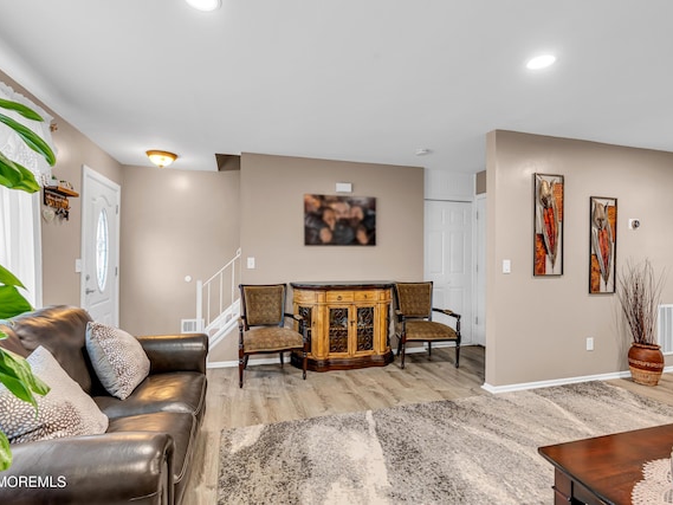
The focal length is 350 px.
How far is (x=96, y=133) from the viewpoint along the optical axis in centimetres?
327

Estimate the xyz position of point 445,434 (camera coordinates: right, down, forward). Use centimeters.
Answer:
(75, 125, 246)

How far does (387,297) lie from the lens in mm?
3958

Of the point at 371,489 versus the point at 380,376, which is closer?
the point at 371,489

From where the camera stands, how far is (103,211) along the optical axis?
3908mm

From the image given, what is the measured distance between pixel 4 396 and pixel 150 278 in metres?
3.80

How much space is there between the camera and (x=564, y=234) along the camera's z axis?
3495 mm

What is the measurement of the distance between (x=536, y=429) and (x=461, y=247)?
2817 millimetres

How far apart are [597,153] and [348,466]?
12.3 ft

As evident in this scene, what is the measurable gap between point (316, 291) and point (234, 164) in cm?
231

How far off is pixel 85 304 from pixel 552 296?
451cm

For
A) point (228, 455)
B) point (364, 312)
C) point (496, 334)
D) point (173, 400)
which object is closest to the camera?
point (173, 400)

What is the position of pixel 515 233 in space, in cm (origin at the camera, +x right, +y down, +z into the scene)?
(164, -17, 332)

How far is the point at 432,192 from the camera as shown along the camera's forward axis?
485 centimetres

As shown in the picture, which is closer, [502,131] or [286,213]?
[502,131]

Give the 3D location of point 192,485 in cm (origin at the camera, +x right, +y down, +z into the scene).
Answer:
(-78, 125, 188)

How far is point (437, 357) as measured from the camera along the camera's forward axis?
4370 millimetres

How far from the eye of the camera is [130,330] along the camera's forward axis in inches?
180

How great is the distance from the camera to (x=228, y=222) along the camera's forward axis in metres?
4.91

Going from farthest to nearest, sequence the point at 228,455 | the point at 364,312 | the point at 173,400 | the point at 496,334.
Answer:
the point at 364,312, the point at 496,334, the point at 228,455, the point at 173,400

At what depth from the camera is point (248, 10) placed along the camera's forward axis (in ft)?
5.40

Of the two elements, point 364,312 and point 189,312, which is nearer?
point 364,312

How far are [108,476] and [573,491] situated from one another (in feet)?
5.16
